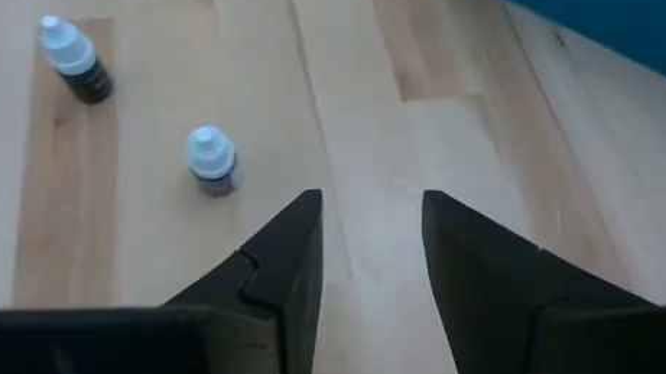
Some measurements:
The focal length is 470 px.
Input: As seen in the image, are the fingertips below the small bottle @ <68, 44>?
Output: yes
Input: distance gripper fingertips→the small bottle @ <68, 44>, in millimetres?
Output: 148 millimetres
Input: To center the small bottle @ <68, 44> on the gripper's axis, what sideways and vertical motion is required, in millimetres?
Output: left by 115 millimetres, up by 21 millimetres
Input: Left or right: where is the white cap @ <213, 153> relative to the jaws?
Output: left
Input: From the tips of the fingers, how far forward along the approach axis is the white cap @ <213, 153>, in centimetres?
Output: 6.4 centimetres
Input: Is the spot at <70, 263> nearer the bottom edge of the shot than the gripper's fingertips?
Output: yes
